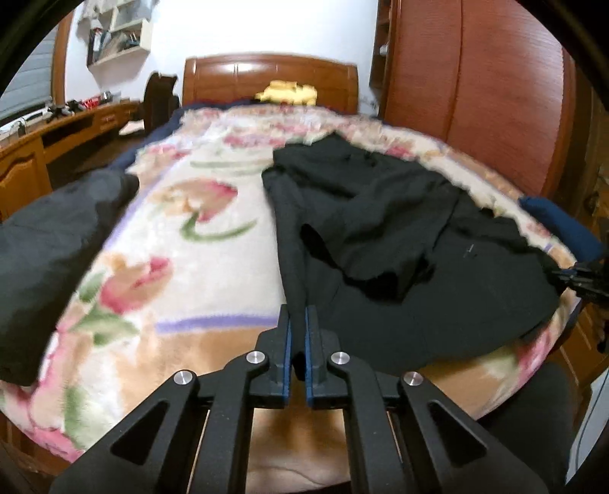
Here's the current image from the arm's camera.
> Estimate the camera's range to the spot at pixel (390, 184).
~35 centimeters
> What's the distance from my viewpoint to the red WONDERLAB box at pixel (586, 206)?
I don't see the red WONDERLAB box anywhere in the frame.
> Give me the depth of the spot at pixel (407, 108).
~124 centimeters
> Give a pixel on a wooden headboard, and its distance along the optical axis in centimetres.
(267, 80), 142 centimeters
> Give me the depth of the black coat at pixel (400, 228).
~25 centimeters
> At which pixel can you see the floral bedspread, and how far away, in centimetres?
(190, 243), 24 centimeters
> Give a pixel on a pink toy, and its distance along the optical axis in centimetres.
I don't see any pink toy in this image.
